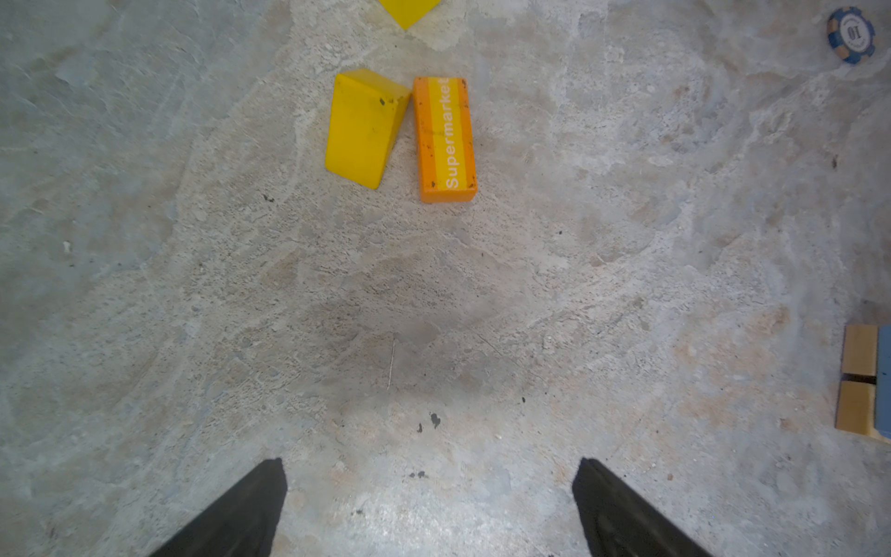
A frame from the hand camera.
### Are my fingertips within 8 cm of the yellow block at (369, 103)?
nope

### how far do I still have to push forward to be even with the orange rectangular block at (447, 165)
Looks like 108 mm.

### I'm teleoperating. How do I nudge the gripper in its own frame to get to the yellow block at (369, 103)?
Go 26 mm left, 98 mm up and 103 mm forward.

